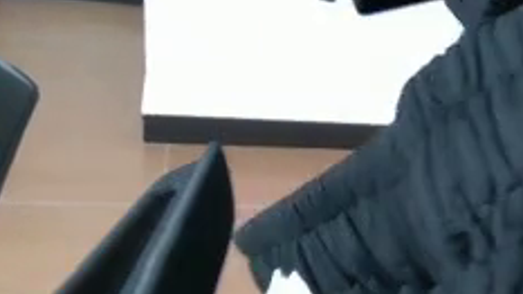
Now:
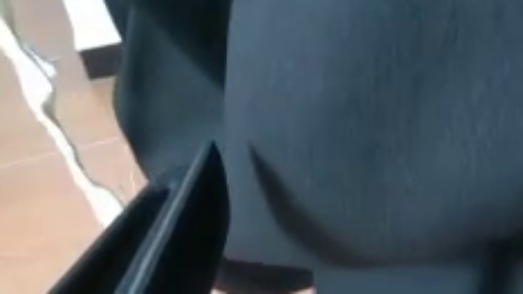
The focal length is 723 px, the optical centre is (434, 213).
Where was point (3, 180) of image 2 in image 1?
[41, 218]
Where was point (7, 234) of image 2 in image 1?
[32, 273]
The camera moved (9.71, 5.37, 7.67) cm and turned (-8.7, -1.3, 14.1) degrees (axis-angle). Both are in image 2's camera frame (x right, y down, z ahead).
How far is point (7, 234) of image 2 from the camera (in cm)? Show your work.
In image 1: (32, 273)
Lens distortion: small
Corrected for the turn = (32, 273) rotated by (8.7, 1.3, -14.1) degrees = (70, 256)
Parallax in x = 70 - 7 = 63 px
Pixels from centre = 70 - 434 = -364 px
Depth = (focal length * move right - pixels from centre * move ahead) / parallax = (723 * 9.71 - (-364) * 7.67) / 63 = (7020.33 - (-2791.88)) / 63 = 9812.21 / 63 = 155.7 cm
